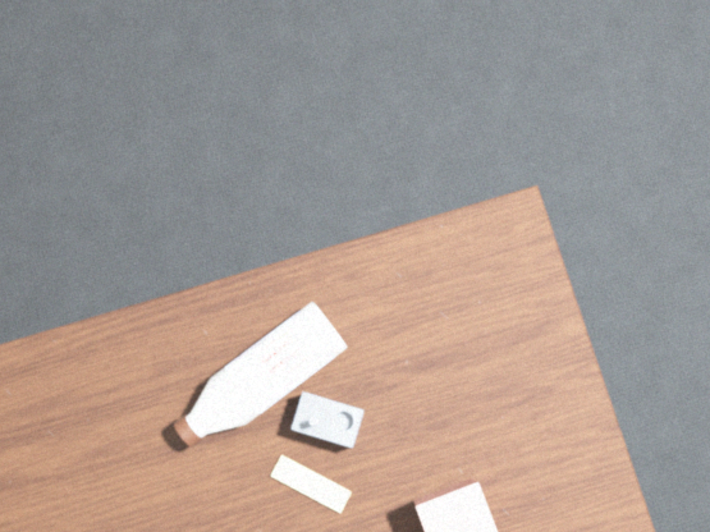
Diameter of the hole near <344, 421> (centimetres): 1.9
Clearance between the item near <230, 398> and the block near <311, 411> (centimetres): 0.9
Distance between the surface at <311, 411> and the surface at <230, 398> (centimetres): 7.8
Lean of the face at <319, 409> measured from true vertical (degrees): 90
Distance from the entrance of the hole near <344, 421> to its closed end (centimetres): 1.3
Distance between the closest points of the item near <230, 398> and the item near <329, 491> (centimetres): 4.8
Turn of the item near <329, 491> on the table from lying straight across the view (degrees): 28
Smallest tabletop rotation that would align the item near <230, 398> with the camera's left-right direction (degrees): 37
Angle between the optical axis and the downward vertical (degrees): 11
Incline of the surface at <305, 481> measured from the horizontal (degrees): 0
